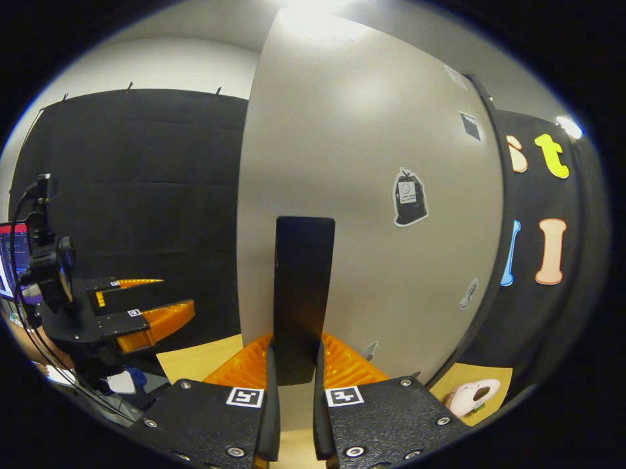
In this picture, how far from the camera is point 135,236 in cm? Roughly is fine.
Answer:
About 43 cm.
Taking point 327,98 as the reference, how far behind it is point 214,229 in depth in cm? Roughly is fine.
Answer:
About 51 cm.
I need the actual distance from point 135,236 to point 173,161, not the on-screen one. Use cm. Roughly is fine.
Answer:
About 28 cm.
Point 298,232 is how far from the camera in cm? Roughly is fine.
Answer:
About 10 cm.
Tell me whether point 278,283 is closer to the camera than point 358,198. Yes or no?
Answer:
Yes.
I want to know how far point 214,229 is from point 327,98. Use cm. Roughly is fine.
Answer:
About 62 cm.
